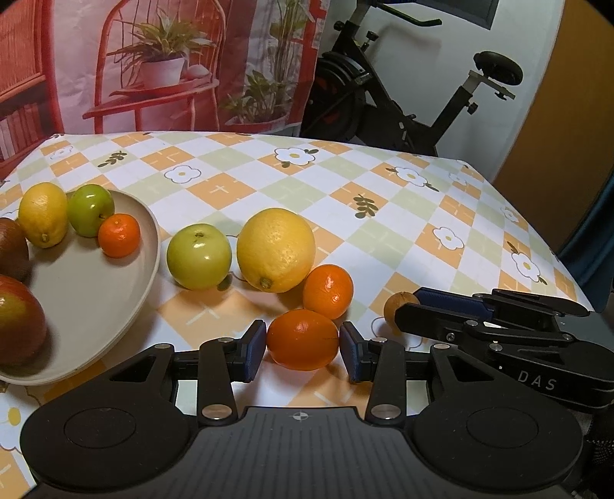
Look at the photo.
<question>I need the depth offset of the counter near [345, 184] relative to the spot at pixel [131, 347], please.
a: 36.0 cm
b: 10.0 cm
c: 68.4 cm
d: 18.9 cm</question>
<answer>d</answer>
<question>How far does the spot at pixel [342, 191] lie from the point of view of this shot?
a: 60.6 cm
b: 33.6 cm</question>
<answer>b</answer>
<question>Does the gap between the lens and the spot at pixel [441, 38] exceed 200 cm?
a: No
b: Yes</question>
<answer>a</answer>
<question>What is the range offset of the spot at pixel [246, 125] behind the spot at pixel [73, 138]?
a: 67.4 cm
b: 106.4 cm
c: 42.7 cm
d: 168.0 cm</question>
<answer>a</answer>
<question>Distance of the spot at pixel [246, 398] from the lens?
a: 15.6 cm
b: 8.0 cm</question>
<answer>a</answer>
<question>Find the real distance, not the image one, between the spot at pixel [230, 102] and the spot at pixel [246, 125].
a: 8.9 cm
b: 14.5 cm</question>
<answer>b</answer>
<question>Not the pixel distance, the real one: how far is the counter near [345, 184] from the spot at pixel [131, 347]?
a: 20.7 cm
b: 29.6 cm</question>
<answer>b</answer>
